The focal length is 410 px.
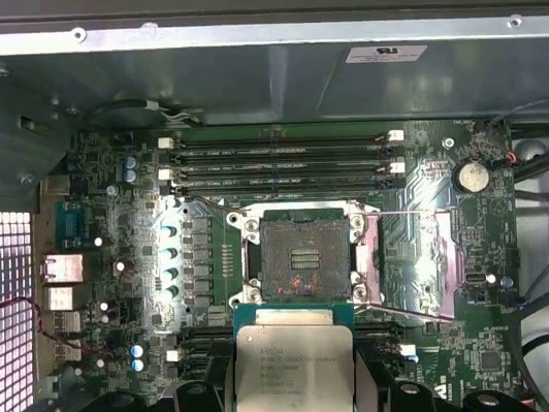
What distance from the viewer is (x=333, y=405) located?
146 mm

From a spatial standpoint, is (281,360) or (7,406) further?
(7,406)

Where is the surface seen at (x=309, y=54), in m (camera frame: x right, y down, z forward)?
(0.014, -0.061, 0.164)

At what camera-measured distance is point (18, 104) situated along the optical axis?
18.4 cm

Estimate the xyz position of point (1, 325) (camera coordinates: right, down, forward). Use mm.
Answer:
(-143, 63, 211)

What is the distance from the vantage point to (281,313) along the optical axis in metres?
0.151

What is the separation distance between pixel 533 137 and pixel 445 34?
0.697 ft

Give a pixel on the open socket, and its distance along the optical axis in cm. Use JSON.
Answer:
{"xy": [303, 258], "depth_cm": 27.3}

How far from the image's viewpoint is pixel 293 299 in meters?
0.274

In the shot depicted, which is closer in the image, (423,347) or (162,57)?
(162,57)

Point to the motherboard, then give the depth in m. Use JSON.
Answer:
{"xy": [126, 248], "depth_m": 0.276}

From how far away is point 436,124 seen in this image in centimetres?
27.8

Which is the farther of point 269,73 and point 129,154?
point 129,154

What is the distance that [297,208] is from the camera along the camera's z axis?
0.276m

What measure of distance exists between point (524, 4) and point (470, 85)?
0.085 m

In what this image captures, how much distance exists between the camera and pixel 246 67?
17.8 cm

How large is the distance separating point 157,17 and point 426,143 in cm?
20.7

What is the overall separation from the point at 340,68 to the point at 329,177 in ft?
0.335

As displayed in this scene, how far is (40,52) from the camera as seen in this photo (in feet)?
0.421
